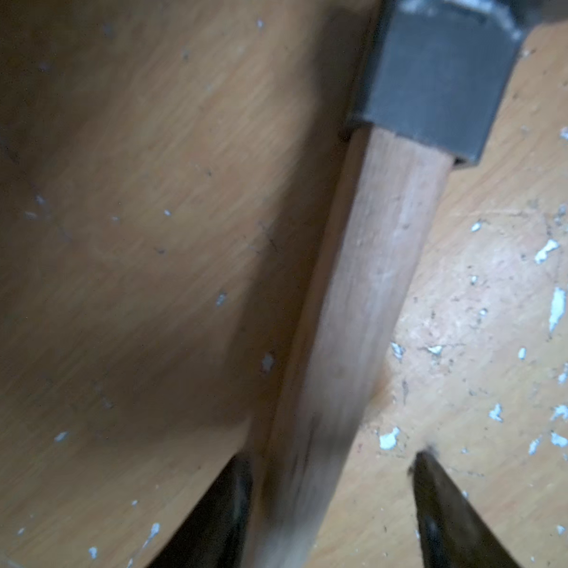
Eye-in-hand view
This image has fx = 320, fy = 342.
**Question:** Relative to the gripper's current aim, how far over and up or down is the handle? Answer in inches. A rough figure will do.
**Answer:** right: 1 in, then up: 3 in

